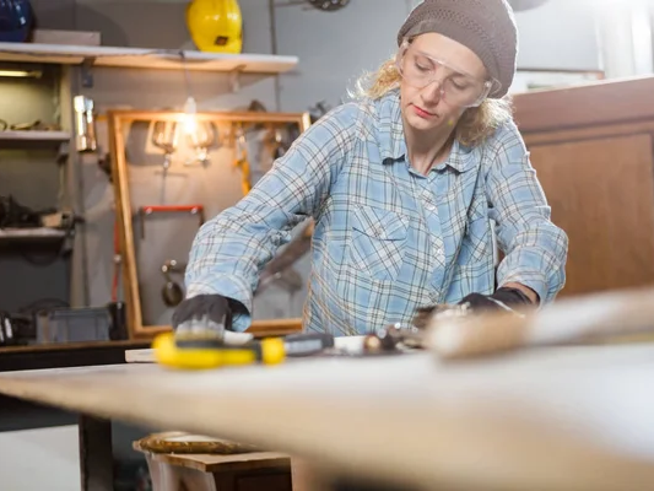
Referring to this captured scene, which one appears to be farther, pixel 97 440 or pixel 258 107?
pixel 258 107

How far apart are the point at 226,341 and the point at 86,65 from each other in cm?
373

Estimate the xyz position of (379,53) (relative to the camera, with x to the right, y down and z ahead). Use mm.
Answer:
(297, -1081, 5196)

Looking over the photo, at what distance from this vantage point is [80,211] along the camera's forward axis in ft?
14.6

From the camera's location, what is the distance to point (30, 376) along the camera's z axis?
1256 millimetres

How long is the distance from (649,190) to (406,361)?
266 centimetres

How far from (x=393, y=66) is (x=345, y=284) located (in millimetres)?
526

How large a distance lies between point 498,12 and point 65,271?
10.8ft

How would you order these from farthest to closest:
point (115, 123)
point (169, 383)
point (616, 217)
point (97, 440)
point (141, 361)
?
point (115, 123)
point (616, 217)
point (97, 440)
point (141, 361)
point (169, 383)

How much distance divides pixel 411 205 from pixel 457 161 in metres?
0.14

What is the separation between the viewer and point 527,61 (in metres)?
5.54

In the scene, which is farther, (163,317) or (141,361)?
(163,317)

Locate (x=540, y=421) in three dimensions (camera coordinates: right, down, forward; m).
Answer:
(0.10, 0.08, 0.44)

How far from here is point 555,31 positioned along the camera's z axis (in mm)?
5620

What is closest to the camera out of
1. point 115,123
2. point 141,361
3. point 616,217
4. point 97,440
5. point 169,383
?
point 169,383

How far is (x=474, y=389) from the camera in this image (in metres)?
0.59

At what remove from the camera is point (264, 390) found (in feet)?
2.18

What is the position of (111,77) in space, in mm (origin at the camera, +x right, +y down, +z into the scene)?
(-1070, -830, 4572)

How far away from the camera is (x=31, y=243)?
14.9 feet

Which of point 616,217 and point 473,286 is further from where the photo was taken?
point 616,217

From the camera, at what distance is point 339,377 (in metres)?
0.75

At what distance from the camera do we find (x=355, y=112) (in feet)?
6.22

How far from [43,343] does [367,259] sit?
238 cm
